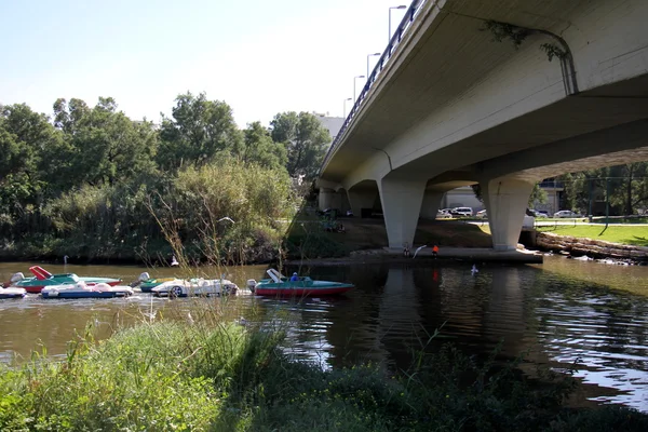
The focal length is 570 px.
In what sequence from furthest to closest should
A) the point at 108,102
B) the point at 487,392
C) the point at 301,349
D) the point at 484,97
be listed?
the point at 108,102 > the point at 484,97 > the point at 301,349 > the point at 487,392

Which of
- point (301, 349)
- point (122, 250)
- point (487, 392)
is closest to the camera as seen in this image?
point (487, 392)

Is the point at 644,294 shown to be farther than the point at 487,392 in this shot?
Yes

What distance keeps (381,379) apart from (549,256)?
37773 millimetres

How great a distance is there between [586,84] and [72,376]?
949 cm

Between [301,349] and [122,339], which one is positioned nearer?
[122,339]

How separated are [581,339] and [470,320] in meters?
3.55

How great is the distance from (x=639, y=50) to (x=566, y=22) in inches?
95.1

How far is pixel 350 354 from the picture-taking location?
12570mm

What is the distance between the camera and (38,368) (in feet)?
26.2

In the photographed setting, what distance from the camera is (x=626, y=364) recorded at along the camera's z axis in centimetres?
1217

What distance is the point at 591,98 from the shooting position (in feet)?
37.4

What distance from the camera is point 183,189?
37531mm

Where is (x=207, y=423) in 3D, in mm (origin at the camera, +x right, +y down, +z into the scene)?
(-1119, 2003, 5469)

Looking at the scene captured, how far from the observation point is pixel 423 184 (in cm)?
3769

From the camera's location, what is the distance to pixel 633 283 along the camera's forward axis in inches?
1067

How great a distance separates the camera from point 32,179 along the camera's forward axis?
5053 cm

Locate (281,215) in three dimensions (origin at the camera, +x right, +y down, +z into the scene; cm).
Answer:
(-306, -4, 4066)

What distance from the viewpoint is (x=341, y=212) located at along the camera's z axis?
7362 cm

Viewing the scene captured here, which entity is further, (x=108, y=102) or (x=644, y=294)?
(x=108, y=102)

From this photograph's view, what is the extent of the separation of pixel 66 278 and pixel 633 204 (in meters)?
68.1

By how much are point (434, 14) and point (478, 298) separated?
42.0 feet

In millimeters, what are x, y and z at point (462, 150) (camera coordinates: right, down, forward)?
(5681, -2675, 23234)
